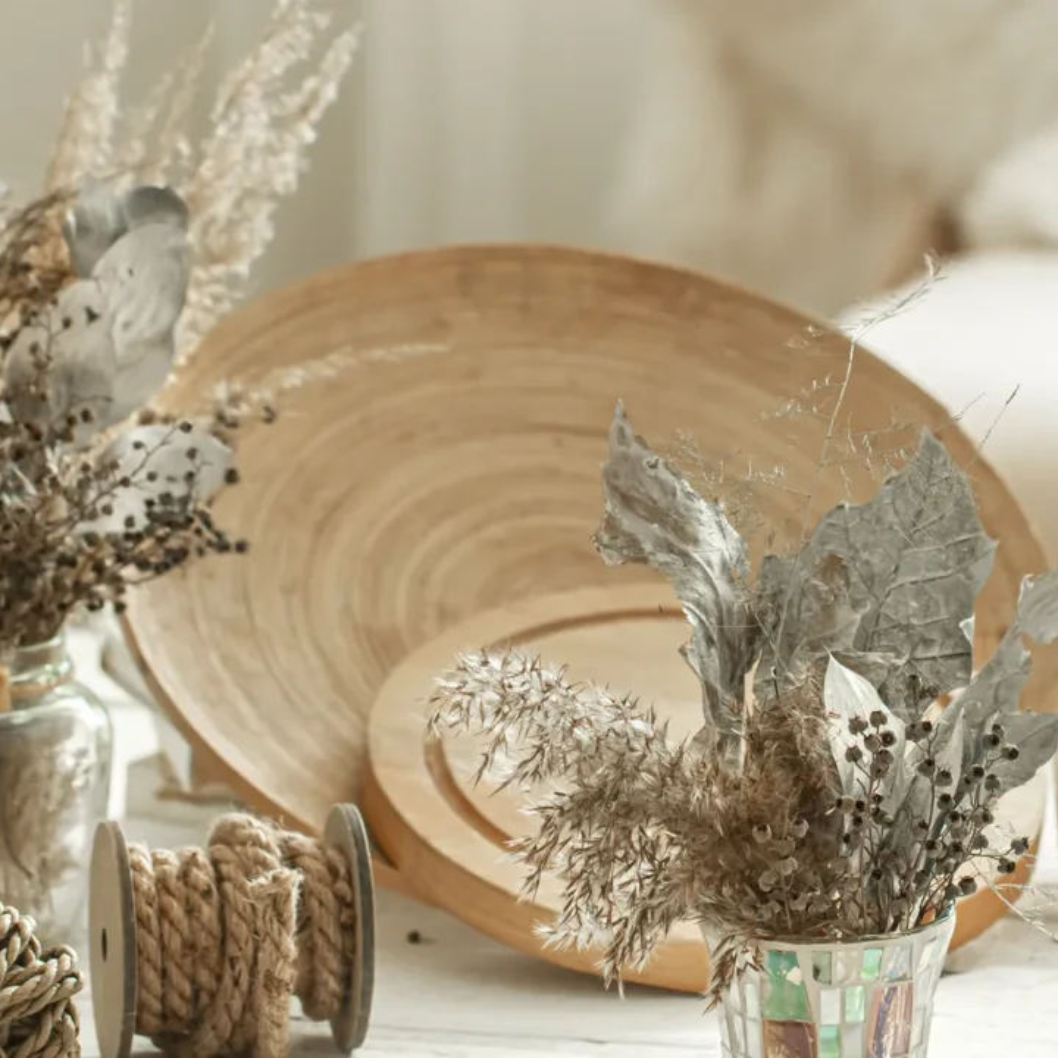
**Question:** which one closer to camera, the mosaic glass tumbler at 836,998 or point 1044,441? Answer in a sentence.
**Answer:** Comparing how far the mosaic glass tumbler at 836,998 and point 1044,441 are from the camera, the nearer is the mosaic glass tumbler at 836,998.

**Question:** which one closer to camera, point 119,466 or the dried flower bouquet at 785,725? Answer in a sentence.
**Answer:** Comparing how far point 119,466 and the dried flower bouquet at 785,725 are from the camera, the nearer is the dried flower bouquet at 785,725.

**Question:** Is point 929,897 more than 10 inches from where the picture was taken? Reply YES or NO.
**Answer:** YES

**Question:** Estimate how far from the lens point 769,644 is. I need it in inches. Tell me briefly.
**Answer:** Point 769,644 is at a depth of 35 inches.

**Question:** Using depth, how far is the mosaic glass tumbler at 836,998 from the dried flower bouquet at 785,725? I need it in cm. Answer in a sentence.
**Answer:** The dried flower bouquet at 785,725 lies at a distance from the mosaic glass tumbler at 836,998 of about 8 centimeters.

